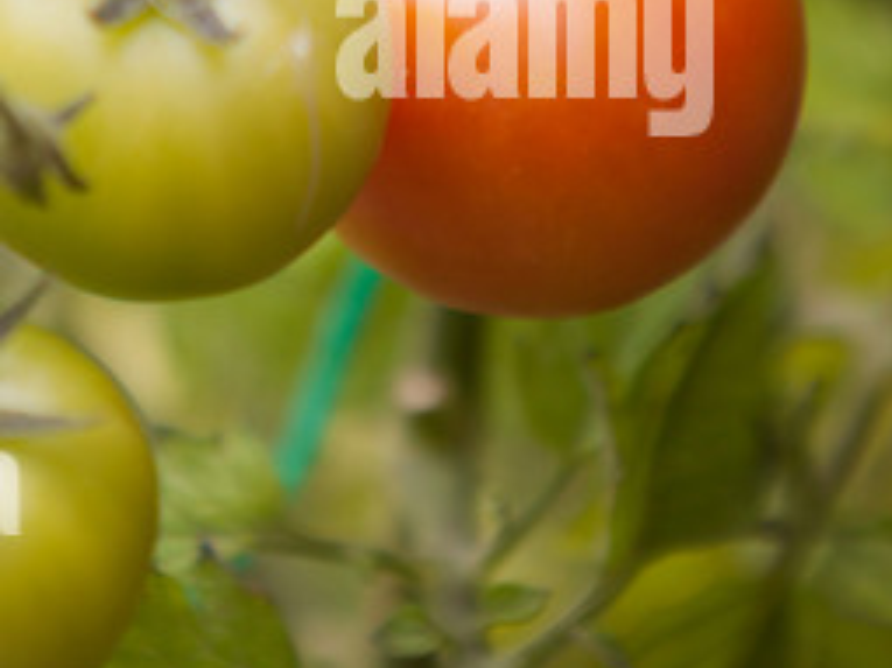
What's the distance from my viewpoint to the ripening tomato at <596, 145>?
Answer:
0.414 m
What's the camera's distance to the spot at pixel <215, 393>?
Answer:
0.605 m
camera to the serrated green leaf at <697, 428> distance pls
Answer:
0.488 m
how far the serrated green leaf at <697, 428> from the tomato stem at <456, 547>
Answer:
0.047 m
